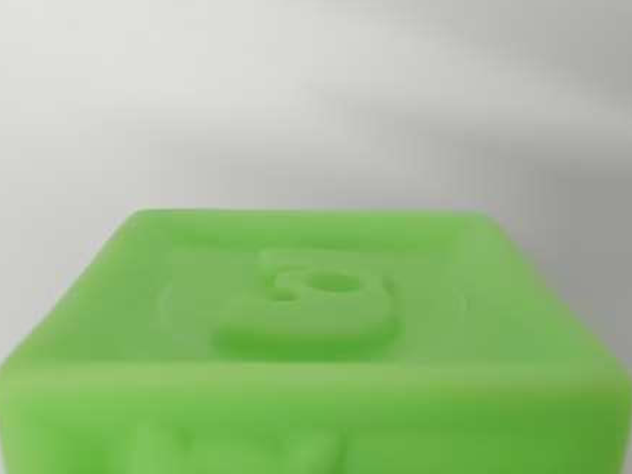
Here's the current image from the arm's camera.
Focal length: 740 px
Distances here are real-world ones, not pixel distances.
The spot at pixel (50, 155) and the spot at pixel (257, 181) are 0.068 meters apart.
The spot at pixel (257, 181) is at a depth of 0.246 meters.
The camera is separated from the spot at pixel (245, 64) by 0.236 meters.
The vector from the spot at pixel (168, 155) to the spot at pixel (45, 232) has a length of 0.051 meters.
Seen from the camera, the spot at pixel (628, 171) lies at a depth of 0.241 meters.
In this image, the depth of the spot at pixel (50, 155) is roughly 0.245 meters.
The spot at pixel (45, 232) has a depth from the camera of 0.252 meters.
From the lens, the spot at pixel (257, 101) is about 0.239 meters away.
